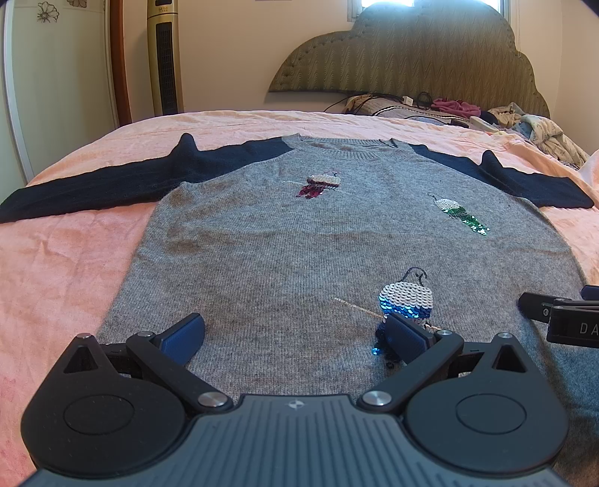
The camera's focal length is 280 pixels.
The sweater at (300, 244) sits 19.2 centimetres from the camera.
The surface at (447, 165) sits 35.1 centimetres from the camera.
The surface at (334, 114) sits 59.2 centimetres from the camera.
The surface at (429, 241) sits 19.9 centimetres from the camera.
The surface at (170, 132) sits 46.8 centimetres from the camera.
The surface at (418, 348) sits 9.8 centimetres from the camera.
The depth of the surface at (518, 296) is 15.0 centimetres.
